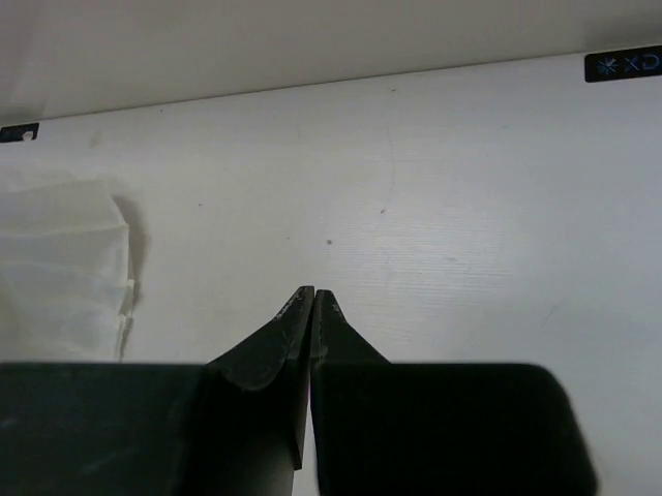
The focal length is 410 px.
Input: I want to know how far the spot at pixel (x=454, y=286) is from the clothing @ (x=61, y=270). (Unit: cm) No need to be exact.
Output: 60
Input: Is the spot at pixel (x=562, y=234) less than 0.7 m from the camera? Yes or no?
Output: yes
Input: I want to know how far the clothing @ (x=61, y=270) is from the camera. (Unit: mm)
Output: 645
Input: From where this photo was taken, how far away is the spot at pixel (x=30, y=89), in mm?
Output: 606
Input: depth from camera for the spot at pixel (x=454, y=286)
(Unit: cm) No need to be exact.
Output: 43
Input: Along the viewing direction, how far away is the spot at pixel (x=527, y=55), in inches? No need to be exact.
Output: 18
